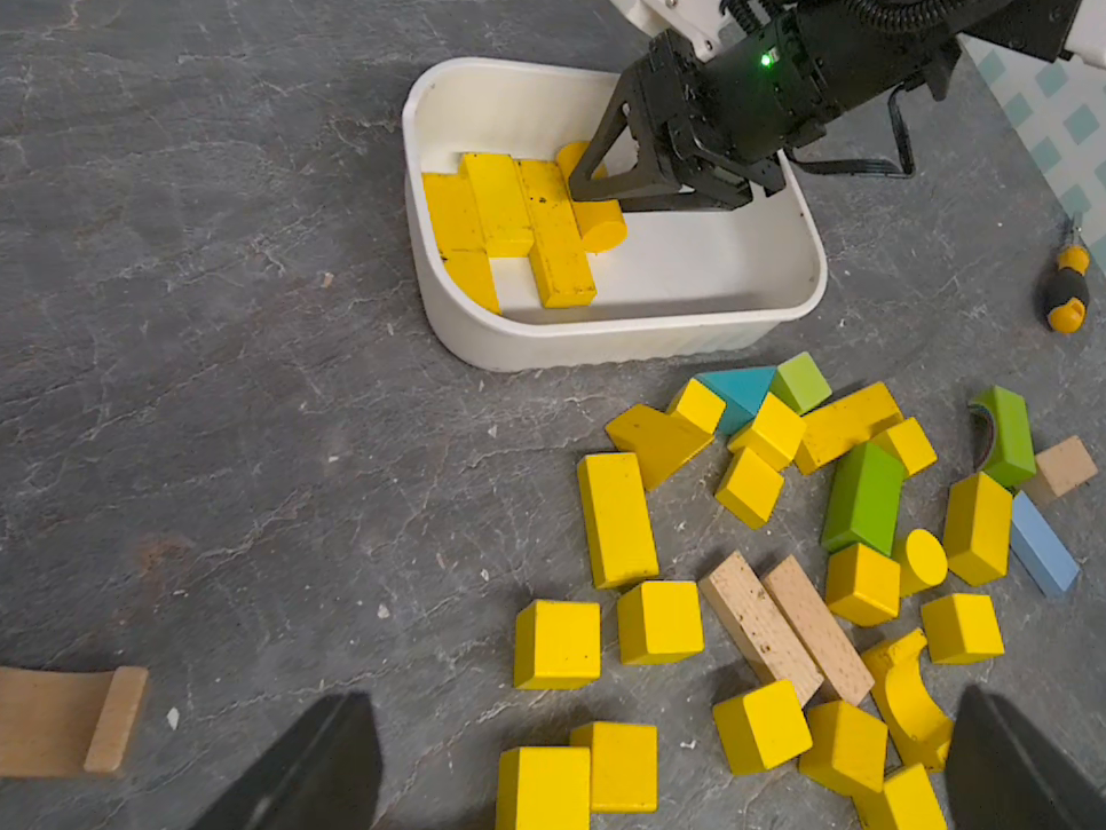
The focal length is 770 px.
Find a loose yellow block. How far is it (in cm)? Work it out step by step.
Pixel: (555, 646)
Opposite edges: (515, 645), (601, 645)
Span in pixels = 601 - 515 = 86 px
Real span ~ 3.7 cm
Depth = focal length * real span / span in pixels = 770 * 3.7 / 86 = 33.1 cm
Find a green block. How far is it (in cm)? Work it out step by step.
Pixel: (861, 496)
Opposite edges: (857, 543), (876, 443)
Span in pixels = sqrt((876 - 857)**2 + (543 - 443)**2) = 102 px
Real span ~ 6.1 cm
Depth = focal length * real span / span in pixels = 770 * 6.1 / 102 = 46.0 cm
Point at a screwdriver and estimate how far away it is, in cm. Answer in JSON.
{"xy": [1066, 289], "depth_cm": 66.9}
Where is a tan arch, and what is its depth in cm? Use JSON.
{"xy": [23, 714], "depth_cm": 25.5}
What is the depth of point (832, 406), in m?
0.486
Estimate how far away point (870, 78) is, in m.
0.355
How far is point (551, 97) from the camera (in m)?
0.447
